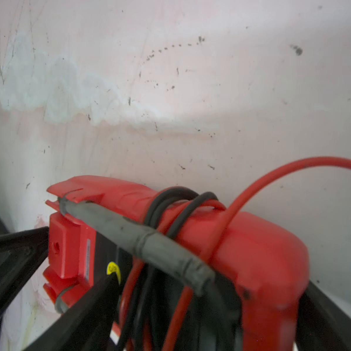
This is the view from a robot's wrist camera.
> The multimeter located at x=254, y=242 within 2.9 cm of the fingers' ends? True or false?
false
